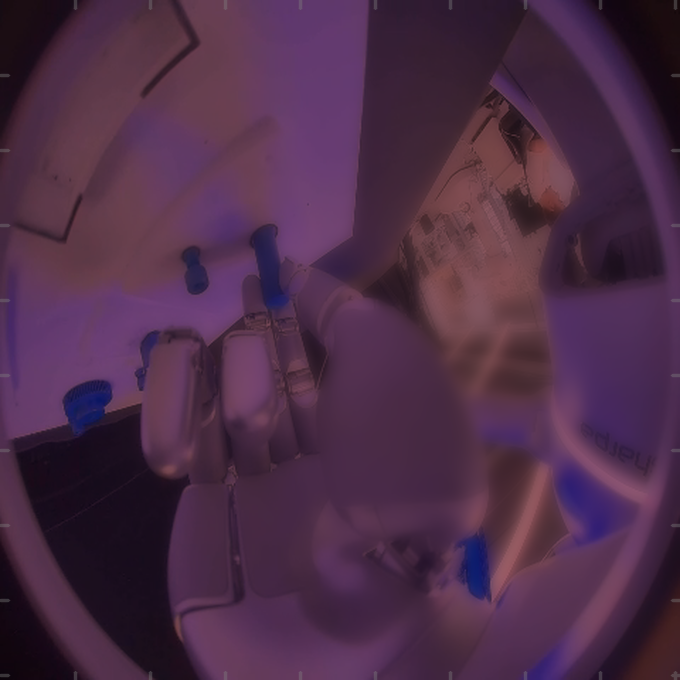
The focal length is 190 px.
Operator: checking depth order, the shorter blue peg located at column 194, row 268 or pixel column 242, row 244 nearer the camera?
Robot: the shorter blue peg located at column 194, row 268
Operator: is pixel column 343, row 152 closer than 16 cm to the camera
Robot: yes
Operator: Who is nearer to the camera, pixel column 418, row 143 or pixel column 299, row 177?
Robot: pixel column 299, row 177
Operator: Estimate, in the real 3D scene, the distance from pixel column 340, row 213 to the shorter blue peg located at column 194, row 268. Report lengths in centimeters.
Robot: ~13.4 cm
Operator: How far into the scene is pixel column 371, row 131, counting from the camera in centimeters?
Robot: ~9.7 cm
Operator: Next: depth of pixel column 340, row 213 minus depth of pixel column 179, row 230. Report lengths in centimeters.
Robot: ~9.4 cm
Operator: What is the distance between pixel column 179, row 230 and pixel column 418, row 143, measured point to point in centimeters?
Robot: ~19.2 cm
